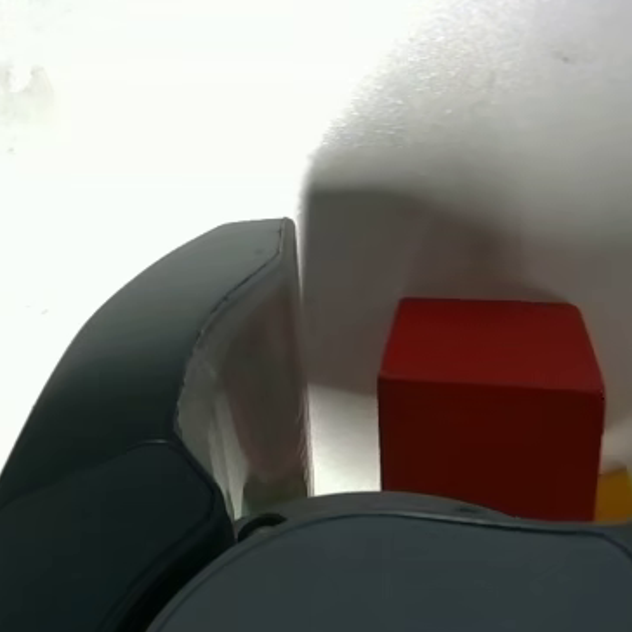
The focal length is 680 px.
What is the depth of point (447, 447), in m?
0.120
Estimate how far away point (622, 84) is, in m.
0.131
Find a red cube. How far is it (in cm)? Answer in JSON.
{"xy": [493, 412], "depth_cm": 11.6}
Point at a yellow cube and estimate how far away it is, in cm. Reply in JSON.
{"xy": [618, 492], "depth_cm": 16.0}
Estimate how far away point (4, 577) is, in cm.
6.4
